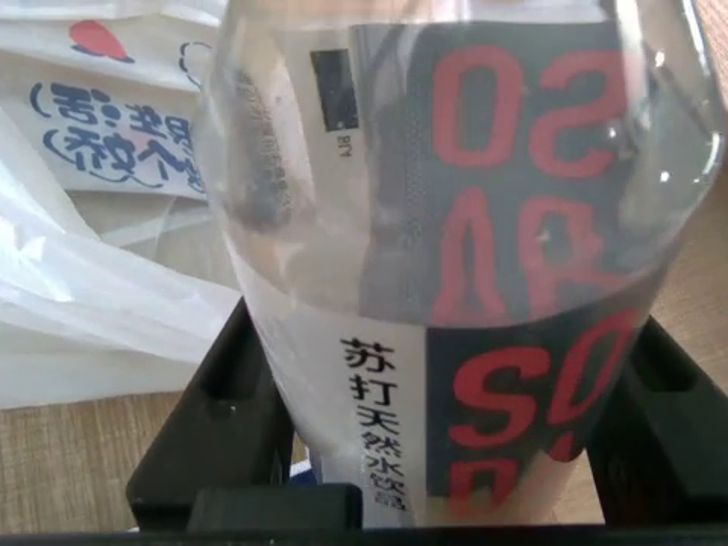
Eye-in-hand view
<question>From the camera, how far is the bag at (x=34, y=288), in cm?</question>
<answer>11.4 cm.</answer>
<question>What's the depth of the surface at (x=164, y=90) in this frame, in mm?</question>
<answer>264 mm.</answer>
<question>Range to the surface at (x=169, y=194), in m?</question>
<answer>0.245 m.</answer>
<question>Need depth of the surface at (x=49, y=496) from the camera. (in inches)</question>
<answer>6.1 in.</answer>
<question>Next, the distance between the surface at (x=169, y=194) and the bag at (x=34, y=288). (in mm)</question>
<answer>139 mm.</answer>
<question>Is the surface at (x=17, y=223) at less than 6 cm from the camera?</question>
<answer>Nope.</answer>
